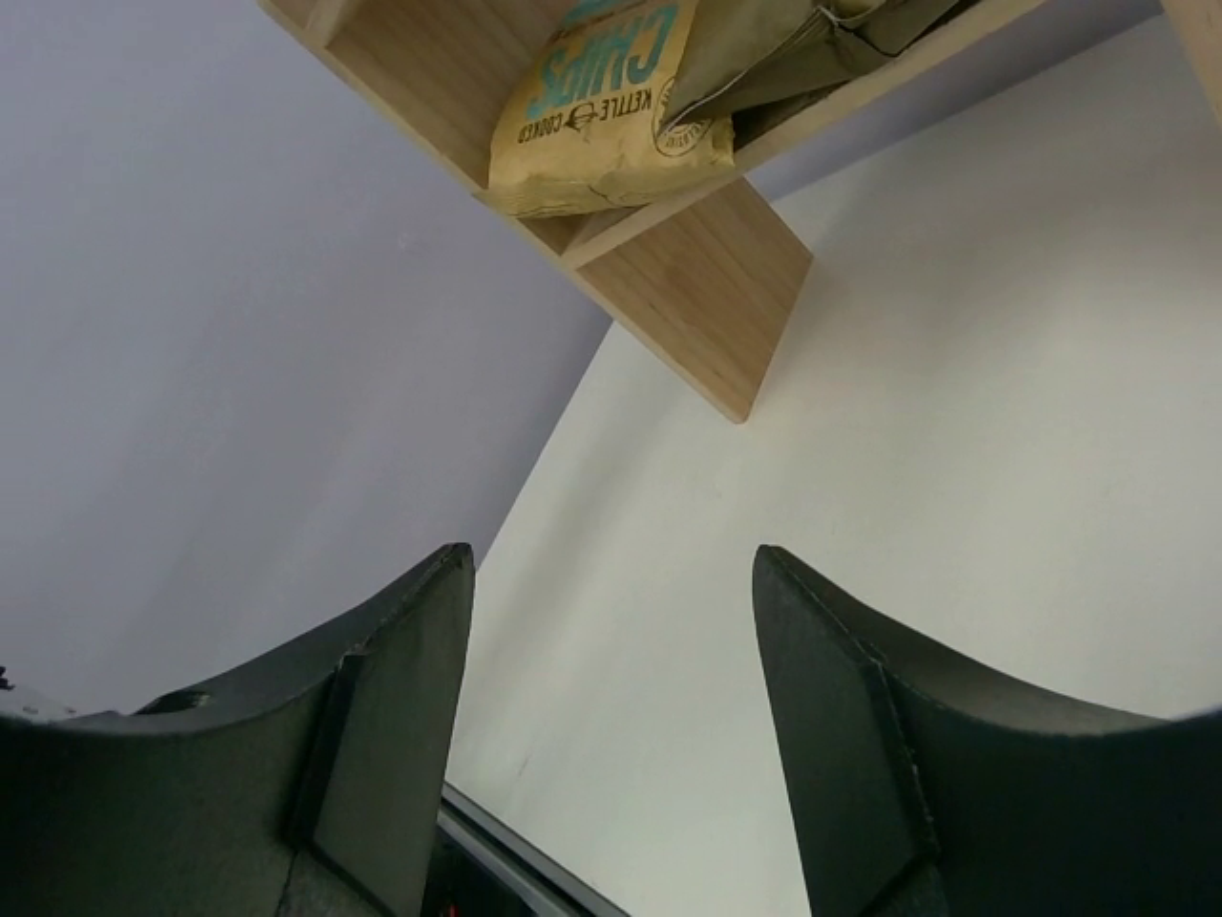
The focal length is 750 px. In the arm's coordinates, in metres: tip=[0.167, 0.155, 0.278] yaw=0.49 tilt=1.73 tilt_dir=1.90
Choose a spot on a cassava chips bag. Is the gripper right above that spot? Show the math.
Cassava chips bag: pixel (583, 144)
Spot straight below the gripper: below the image
Offset right in the image ≈ -0.018 m
Offset up in the image ≈ 0.352 m
Image right, in the arm's axes = (cos(yaw), sin(yaw)) = (cos(0.49), sin(0.49)) = (0.882, 0.471)
Image up, in the arm's axes = (-sin(yaw), cos(yaw)) = (-0.471, 0.882)
Move = offset right · image right + offset up · image up = -0.018 · (0.882, 0.471) + 0.352 · (-0.471, 0.882) = (-0.182, 0.302) m
Goal = tip + move = (0.167, 0.155) + (-0.182, 0.302) = (-0.015, 0.457) m
Distance to move = √((-0.182)² + 0.302²) = 0.353 m
Lined up (within 0.02 m)? 0.353 ≥ 0.02, so no
